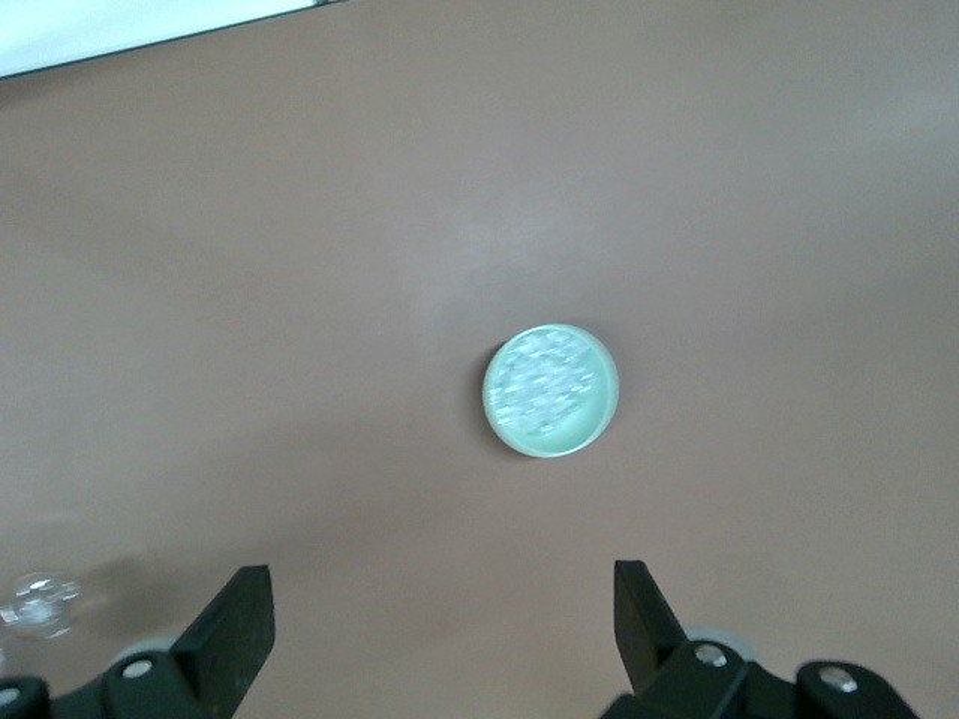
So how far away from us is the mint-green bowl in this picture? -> Roughly 62.2cm
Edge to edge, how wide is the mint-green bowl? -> Roughly 14.2cm
